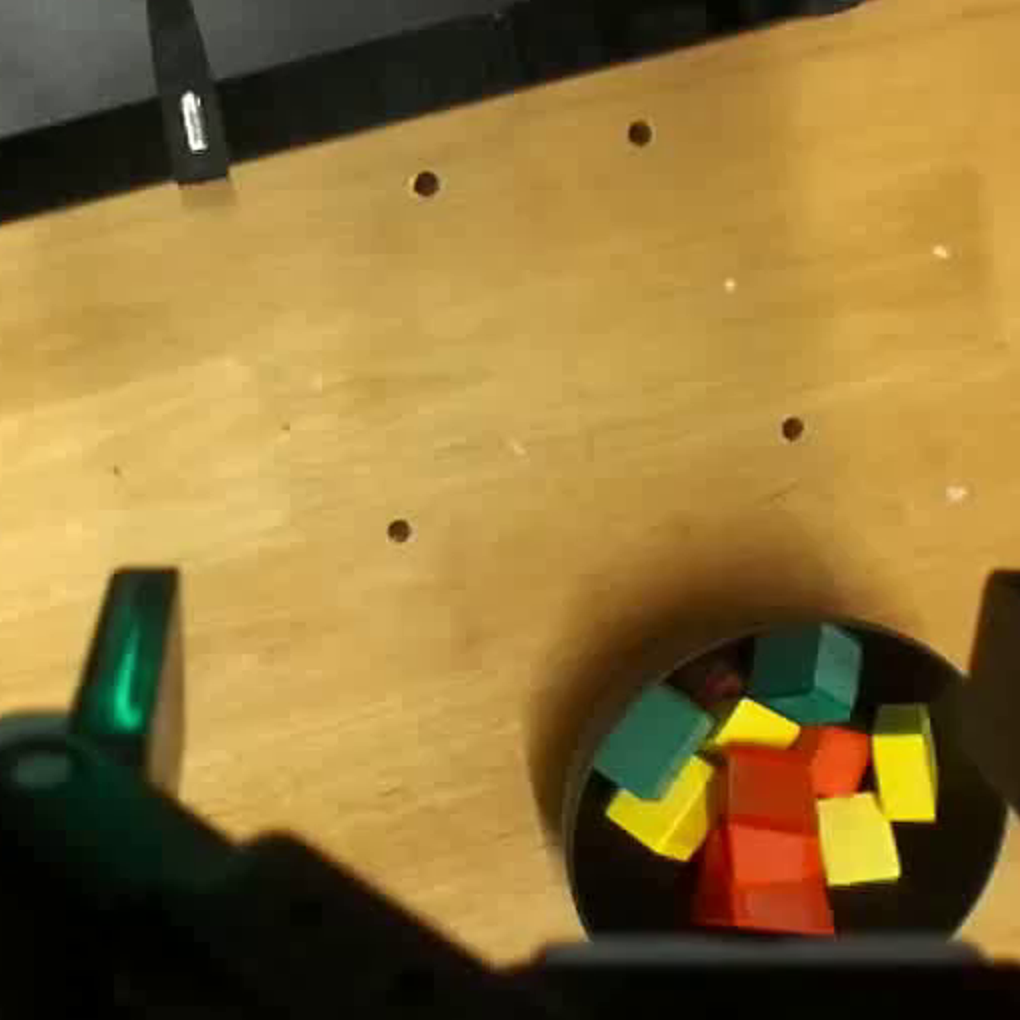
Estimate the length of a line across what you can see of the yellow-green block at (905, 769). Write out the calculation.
Actual size ~ 4.5 cm
Opposite edges: (905, 705), (905, 821)
Apparent size = 821 - 705 = 116 px
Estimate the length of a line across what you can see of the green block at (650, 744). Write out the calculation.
Actual size ~ 4.4 cm
Opposite edges: (620, 787), (683, 697)
Apparent size = sqrt((683 - 620)**2 + (787 - 697)**2) = 110 px
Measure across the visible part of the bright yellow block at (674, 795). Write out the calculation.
Actual size ~ 4.1 cm
Opposite edges: (642, 841), (701, 760)
Apparent size = sqrt((701 - 642)**2 + (841 - 760)**2) = 100 px
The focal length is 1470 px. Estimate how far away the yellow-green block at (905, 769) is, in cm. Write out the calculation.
Distance from the camera = focal length * actual size / apparent size = 1470 * 4.5 / 116 = 57.0 cm
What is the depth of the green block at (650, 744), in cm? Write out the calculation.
Distance from the camera = focal length * actual size / apparent size = 1470 * 4.4 / 110 = 58.8 cm
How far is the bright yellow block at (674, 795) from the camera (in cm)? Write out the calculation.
Distance from the camera = focal length * actual size / apparent size = 1470 * 4.1 / 100 = 60.3 cm
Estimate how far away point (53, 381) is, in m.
0.541
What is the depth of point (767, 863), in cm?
58.3
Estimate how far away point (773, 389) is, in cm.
56.5
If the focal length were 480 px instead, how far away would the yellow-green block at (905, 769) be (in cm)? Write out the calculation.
Distance from the camera = focal length * actual size / apparent size = 480 * 4.5 / 116 = 18.6 cm
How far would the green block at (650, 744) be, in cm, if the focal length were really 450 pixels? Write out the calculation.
Distance from the camera = focal length * actual size / apparent size = 450 * 4.4 / 110 = 18.0 cm
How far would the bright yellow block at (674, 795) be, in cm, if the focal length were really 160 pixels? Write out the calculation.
Distance from the camera = focal length * actual size / apparent size = 160 * 4.1 / 100 = 6.6 cm
